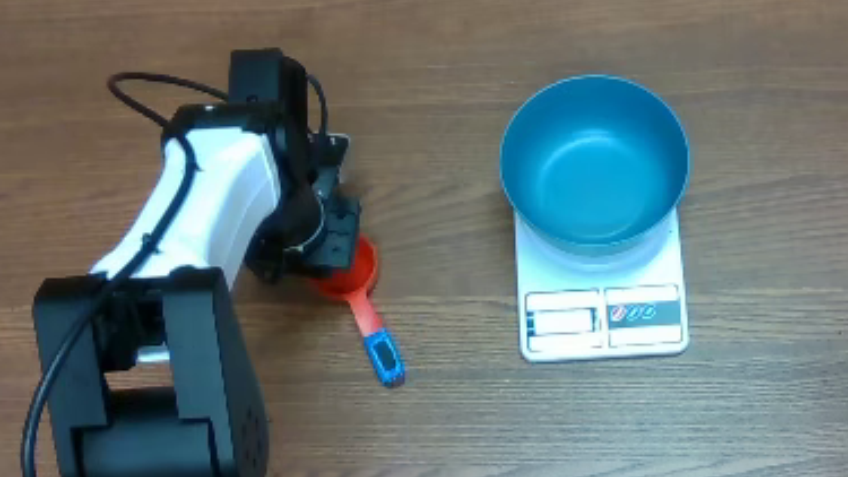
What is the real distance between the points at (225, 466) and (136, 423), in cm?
5.1
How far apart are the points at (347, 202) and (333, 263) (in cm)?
5.6
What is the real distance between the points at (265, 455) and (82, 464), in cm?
9.5
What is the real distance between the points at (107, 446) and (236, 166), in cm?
19.8
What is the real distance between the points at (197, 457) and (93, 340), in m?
0.078
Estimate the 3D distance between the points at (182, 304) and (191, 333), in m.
0.015
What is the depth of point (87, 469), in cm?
52.7
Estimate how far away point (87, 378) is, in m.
0.519
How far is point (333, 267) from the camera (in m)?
0.862
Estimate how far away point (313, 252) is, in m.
0.860
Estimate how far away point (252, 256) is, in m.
0.864
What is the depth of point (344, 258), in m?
0.865
